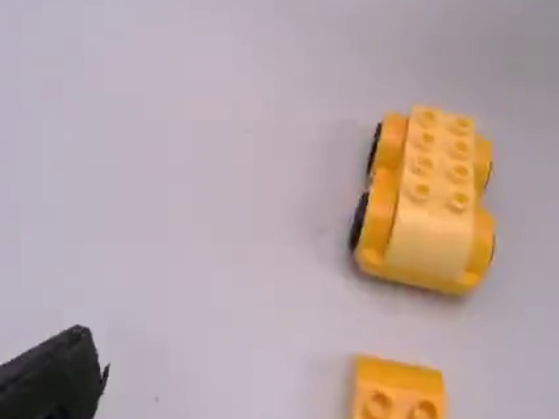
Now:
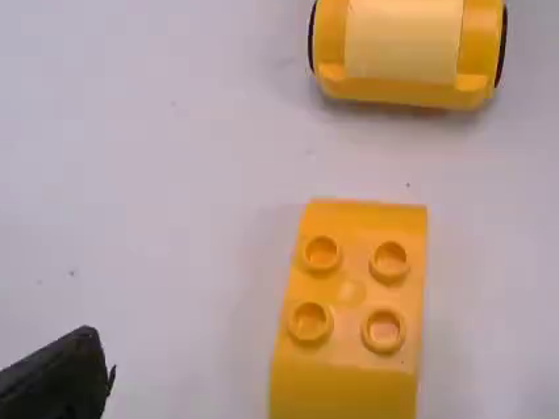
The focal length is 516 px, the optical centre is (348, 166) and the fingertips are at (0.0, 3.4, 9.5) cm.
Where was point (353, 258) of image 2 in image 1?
[399, 410]
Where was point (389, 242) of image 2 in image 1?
[425, 400]
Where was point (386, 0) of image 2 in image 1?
[422, 218]
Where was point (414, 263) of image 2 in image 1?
[440, 417]
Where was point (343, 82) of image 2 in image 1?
[380, 265]
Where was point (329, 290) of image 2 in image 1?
out of view
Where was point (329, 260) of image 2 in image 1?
[384, 411]
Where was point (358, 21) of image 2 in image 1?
[402, 230]
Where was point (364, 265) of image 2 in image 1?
[407, 416]
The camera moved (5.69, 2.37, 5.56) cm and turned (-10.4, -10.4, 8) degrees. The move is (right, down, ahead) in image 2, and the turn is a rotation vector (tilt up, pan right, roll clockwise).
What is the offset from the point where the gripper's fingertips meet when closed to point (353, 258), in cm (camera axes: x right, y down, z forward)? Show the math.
Same point in image 1: (399, 410)
Lens distortion: small
Corrected for the turn = (399, 410) rotated by (10.4, 10.4, -8) degrees = (517, 295)
Shift in x = 517 − 353 = 164 px
Pixels from centre = 517 − 348 = 169 px
Depth = (focal length × move right − pixels from centre × move ahead) / shift = (516 × 5.69 − 169 × 5.56) / 164 = (2936.04 − 939.64) / 164 = 1996.4 / 164 = 12.2 cm
Right of the camera = (x − centre x) × depth / focal length = (353 − 348) × 12.2 / 516 = 0.1 cm
Down from the camera = (y − centre y) × depth / focal length = (258 − 166) × 12.2 / 516 = 2.2 cm
From the fingertips = (right, down, depth) − fingertips = (0.1, 2.2, 12.2) − (0.0, 3.4, 9.5) = (0.1, -1.2, 2.7) cm
Between the fingers? no
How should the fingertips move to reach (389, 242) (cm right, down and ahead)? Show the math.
Same point in image 1: (425, 400)
Lens distortion: small
Corrected for the turn = (425, 400) rotated by (10.4, 10.4, -8) degrees = (542, 284)
Shift in x = 542 − 389 = 153 px
Pixels from centre = 542 − 348 = 194 px
Depth = (focal length × move right − pixels from centre × move ahead) / shift = (516 × 5.69 − 194 × 5.56) / 153 = (2936.04 − 1078.64) / 153 = 1857.4 / 153 = 12.1 cm
Right of the camera = (x − centre x) × depth / focal length = (389 − 348) × 12.1 / 516 = 1.0 cm
Down from the camera = (y − centre y) × depth / focal length = (242 − 166) × 12.1 / 516 = 1.8 cm
From the fingertips = (right, down, depth) − fingertips = (1.0, 1.8, 12.1) − (0.0, 3.4, 9.5) = (1.0, -1.6, 2.6) cm
Between the fingers? no
